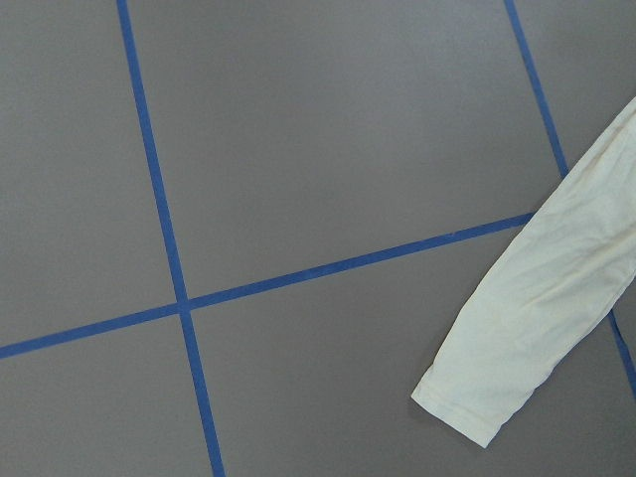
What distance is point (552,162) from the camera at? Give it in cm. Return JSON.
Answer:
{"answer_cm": 47.4}
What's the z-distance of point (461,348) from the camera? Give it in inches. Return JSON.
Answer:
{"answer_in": 17.0}
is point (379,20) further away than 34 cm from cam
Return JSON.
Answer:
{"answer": true}
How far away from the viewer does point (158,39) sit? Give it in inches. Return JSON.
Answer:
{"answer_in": 18.2}
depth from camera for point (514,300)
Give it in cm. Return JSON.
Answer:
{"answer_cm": 44.4}
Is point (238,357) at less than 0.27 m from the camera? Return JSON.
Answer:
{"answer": false}
